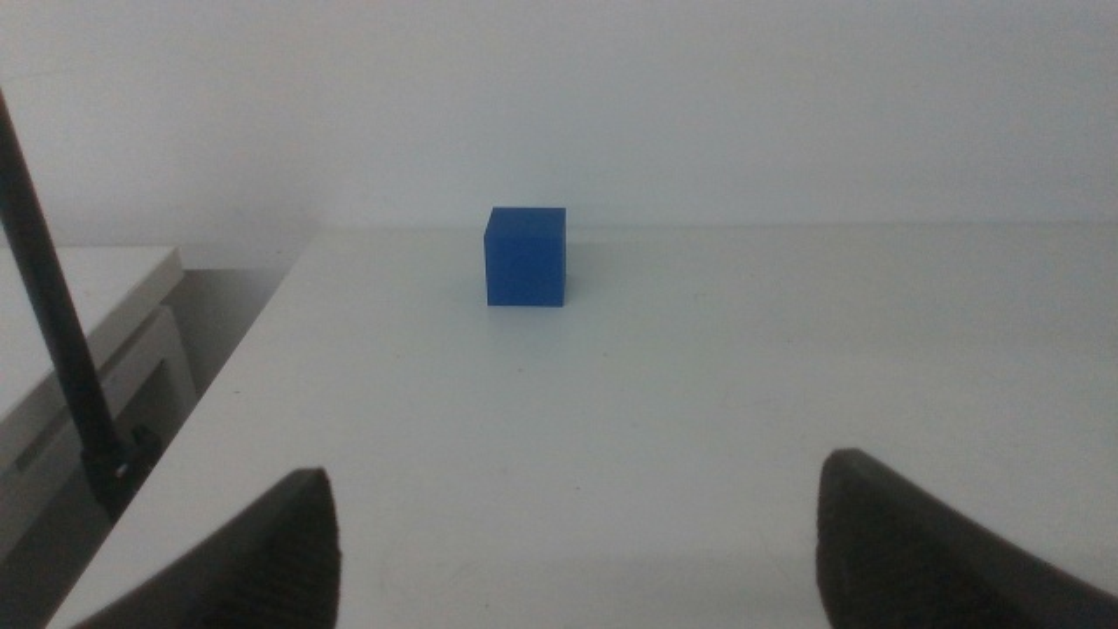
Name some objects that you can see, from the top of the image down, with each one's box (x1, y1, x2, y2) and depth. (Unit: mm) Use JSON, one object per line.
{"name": "black metal pole", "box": [0, 91, 161, 521], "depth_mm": 460}
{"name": "blue cube", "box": [484, 208, 566, 308], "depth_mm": 509}
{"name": "white side table", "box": [51, 225, 1118, 629], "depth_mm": 401}
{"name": "white side table", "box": [0, 246, 196, 557], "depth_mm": 553}

